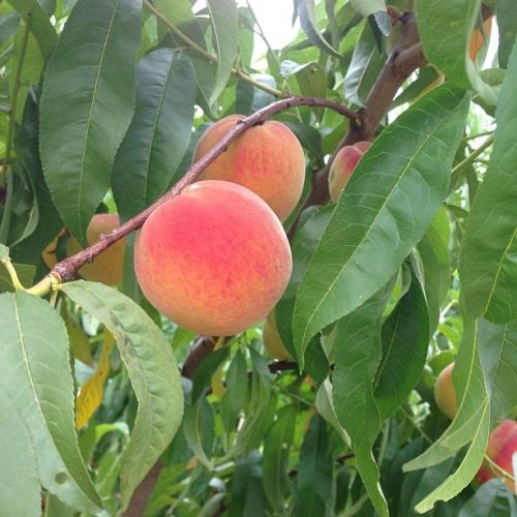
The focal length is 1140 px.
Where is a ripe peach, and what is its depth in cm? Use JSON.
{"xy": [213, 259], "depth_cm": 51.6}
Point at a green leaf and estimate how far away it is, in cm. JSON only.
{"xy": [382, 211], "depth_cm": 47.4}
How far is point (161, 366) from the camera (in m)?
0.467
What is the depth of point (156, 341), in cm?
47.1
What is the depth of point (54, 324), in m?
0.446
